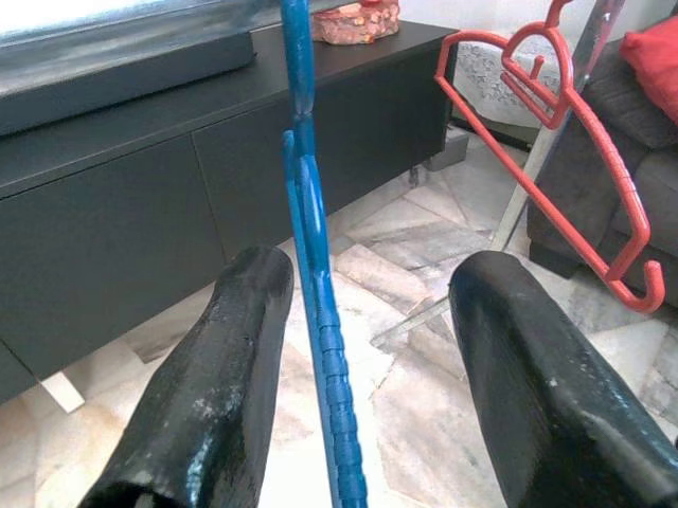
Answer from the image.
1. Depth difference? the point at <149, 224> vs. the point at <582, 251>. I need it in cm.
40.6 centimeters
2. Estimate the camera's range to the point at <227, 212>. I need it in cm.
79.7 centimeters
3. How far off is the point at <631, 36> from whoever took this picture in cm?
75.9 centimeters
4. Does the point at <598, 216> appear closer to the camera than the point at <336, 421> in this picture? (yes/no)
no
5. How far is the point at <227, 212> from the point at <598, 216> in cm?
81.1 centimeters
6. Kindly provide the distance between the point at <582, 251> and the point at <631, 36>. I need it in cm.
70.2 centimeters
